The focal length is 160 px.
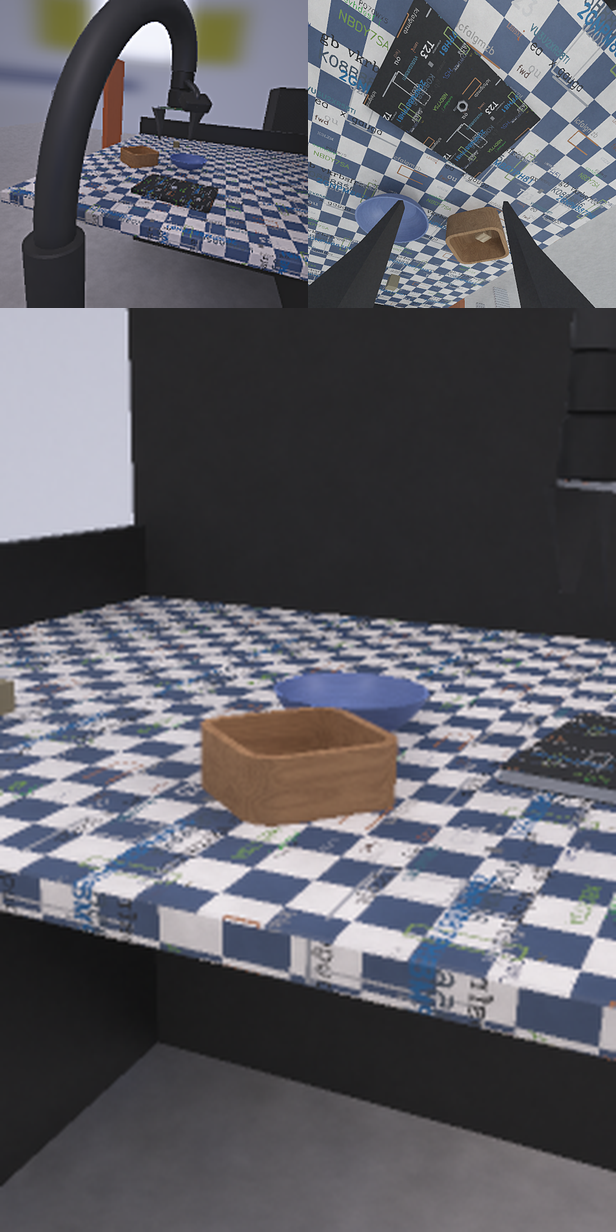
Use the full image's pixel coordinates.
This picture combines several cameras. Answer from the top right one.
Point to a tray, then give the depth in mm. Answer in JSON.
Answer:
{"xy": [468, 243], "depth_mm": 385}

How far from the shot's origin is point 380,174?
0.917 ft

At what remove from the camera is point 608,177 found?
28.7 cm

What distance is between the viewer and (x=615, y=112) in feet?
0.740

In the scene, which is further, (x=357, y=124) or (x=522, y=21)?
(x=357, y=124)

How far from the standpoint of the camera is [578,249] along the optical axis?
1.814 meters

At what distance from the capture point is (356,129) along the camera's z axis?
0.237 m

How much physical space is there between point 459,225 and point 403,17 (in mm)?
324

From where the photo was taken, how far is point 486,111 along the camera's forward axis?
0.211m

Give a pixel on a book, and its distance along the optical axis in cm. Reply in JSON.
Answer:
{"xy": [436, 88], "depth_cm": 19.6}

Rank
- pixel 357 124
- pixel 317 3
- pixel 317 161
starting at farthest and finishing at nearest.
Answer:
pixel 317 161 > pixel 357 124 > pixel 317 3

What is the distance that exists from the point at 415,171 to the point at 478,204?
0.144 meters

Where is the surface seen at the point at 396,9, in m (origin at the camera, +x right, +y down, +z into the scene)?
(-0.069, -0.153, 0.168)

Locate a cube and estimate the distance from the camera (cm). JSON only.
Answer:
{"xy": [392, 282], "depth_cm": 45.8}

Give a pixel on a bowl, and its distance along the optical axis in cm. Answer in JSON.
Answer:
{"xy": [380, 206], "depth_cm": 31.7}

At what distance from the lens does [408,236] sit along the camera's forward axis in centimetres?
32.8

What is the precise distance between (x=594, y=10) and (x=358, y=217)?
0.443 metres

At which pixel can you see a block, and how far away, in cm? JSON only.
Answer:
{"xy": [483, 235], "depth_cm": 32.8}

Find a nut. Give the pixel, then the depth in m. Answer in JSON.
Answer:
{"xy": [463, 109], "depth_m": 0.204}

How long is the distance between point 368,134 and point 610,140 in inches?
14.83

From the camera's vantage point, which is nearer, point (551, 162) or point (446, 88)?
point (446, 88)

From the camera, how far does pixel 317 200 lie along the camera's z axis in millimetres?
312

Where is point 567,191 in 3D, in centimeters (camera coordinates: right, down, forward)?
(20.3, 7.2, 30.3)
